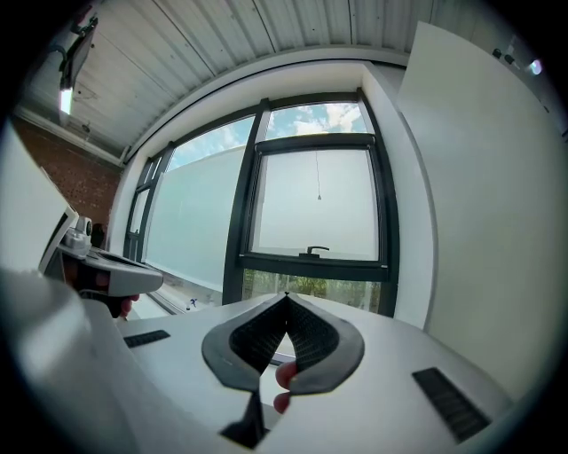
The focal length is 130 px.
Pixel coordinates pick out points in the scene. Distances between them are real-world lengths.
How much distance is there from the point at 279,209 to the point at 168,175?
5.883 feet

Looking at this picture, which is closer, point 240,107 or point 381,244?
point 381,244

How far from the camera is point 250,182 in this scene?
2.884ft

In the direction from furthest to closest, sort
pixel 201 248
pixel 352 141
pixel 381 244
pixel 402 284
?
pixel 201 248, pixel 352 141, pixel 381 244, pixel 402 284

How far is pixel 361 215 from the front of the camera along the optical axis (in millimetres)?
729

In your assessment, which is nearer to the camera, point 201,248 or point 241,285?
point 241,285

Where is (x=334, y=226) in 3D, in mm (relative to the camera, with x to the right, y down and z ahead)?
(279, -6, 761)

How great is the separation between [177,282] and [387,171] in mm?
1992

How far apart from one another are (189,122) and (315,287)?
2.31 metres

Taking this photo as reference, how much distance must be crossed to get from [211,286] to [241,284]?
29.8 centimetres

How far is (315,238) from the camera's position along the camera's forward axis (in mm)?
777

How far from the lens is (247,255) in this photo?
0.79 meters

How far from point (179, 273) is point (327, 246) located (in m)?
1.32

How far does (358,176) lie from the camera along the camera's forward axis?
776mm

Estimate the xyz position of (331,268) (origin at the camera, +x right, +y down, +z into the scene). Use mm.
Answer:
(233, 212, 661)

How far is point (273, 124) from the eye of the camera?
41.92 inches

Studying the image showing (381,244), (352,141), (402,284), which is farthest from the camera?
(352,141)

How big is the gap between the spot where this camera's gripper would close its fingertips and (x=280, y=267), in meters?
0.65

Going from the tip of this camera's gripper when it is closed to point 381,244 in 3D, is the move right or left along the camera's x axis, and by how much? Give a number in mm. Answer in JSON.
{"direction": "right", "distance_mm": 500}

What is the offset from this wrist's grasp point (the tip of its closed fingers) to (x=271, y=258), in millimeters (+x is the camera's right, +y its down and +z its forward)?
(-83, 126, 651)

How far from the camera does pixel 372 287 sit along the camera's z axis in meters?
0.67

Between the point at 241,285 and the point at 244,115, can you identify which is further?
the point at 244,115

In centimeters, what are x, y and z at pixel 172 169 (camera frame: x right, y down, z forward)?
(-155.4, -78.9, 140.9)

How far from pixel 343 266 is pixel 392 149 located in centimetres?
70.4

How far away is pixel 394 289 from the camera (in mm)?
515

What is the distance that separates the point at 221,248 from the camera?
0.93 meters

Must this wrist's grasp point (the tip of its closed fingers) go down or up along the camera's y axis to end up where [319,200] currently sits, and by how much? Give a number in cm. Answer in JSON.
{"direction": "up", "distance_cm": 22.0}
